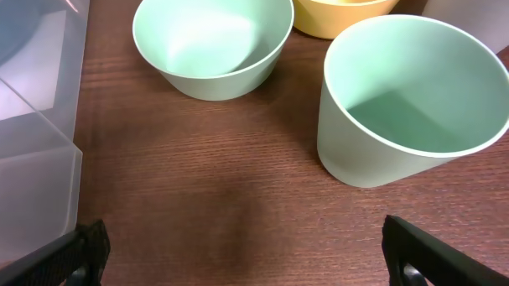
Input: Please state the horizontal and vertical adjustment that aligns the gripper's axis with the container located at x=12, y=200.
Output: Left 12.8 centimetres; down 2.7 centimetres.
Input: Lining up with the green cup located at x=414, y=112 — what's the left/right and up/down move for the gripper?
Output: Right 10.8 centimetres; up 1.4 centimetres.
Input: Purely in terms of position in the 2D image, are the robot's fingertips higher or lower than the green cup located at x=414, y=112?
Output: Lower.
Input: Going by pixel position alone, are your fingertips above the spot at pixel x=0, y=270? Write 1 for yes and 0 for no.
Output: 1.
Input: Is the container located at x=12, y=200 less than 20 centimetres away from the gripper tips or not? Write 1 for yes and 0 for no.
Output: 1
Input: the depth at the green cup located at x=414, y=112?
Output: 16.6 centimetres.
